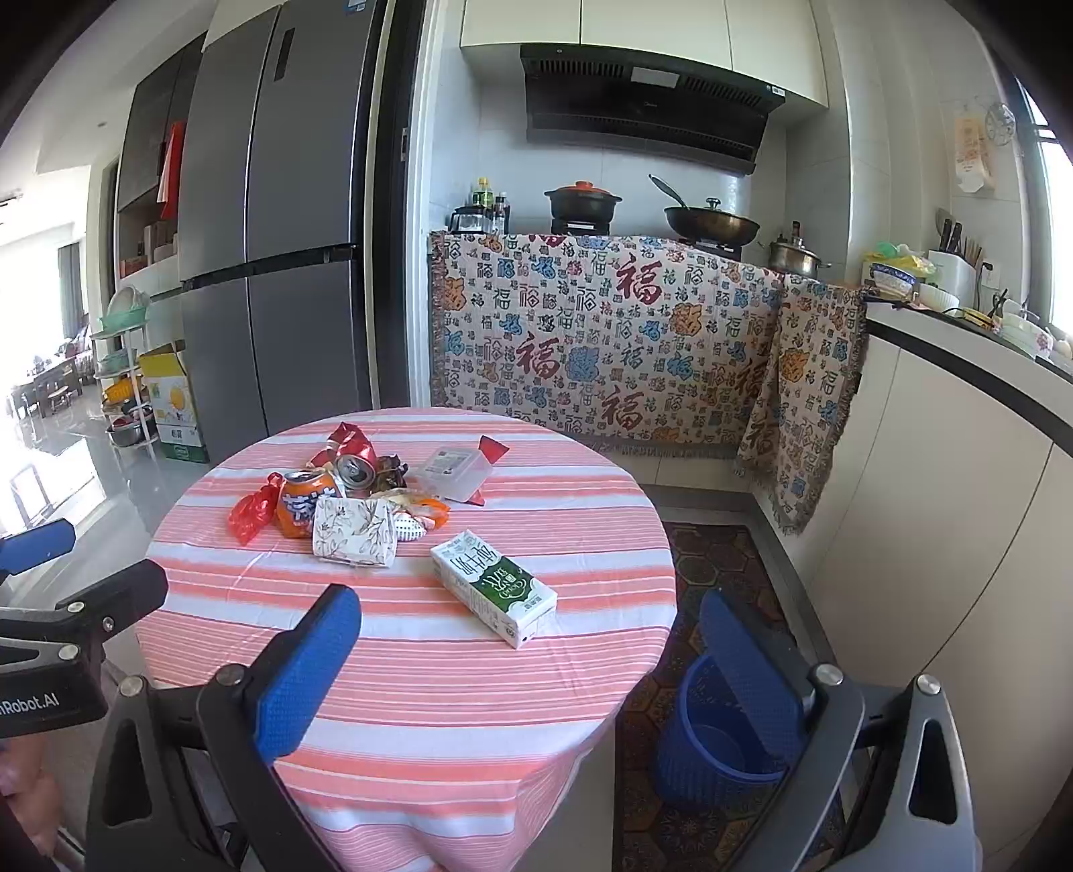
- the grey fridge camera distance: 95.6 cm
- true width of the box at [512, 601]: 5.6 cm
- dist the pink striped cloth at [444, 743] to the box at [512, 601]: 12.7 cm
- the patterned cloth at [628, 343]/the box at [512, 601] farther from lens: the patterned cloth
